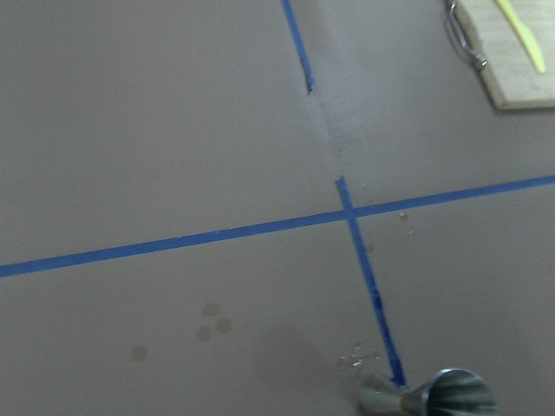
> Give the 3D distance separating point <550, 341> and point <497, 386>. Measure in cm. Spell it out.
eight centimetres
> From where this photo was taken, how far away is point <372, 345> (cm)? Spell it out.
thirty-six centimetres
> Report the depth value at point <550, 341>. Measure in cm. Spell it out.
thirty-nine centimetres
